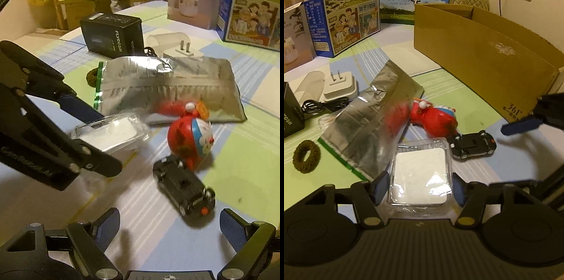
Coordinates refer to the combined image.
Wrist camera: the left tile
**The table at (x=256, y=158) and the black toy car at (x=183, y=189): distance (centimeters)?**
I'd say 10.7 centimeters.

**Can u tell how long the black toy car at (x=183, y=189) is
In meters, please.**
around 0.068 meters

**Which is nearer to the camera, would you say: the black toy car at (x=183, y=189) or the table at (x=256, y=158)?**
Looks like the black toy car.

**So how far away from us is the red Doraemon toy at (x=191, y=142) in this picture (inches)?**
7.7 inches, roughly.

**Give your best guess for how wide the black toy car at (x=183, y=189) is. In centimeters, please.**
About 3.3 centimeters, judging by the image.

